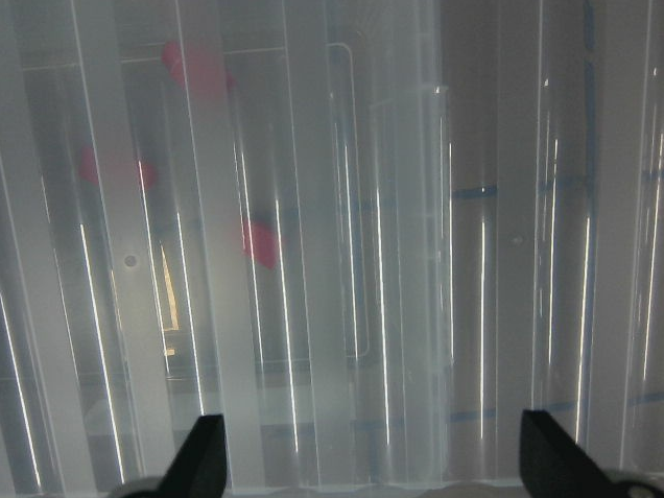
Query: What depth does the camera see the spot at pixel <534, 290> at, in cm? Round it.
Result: 49 centimeters.
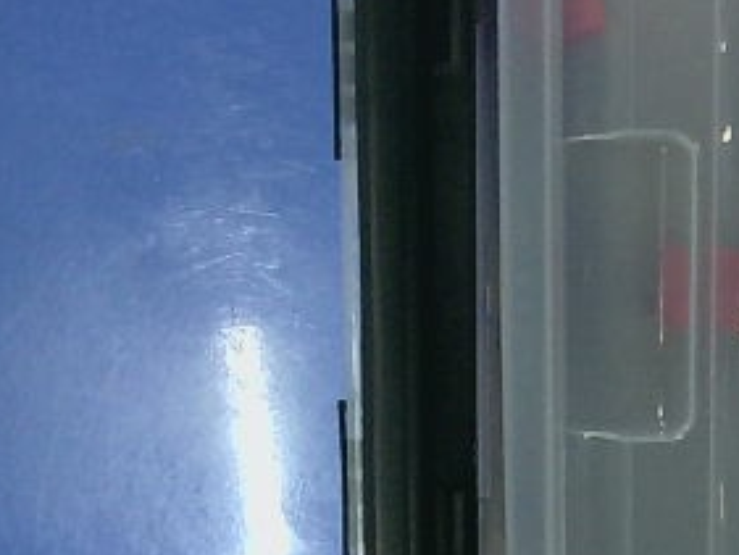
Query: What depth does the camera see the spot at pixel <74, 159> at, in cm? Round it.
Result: 52 centimeters.
